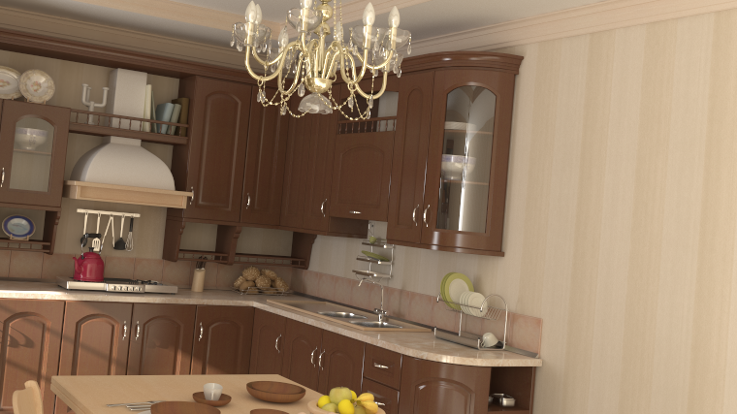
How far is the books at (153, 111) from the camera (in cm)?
559.6
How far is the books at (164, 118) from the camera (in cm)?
562.9
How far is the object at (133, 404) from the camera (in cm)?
268.6
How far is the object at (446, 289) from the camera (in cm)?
447.6
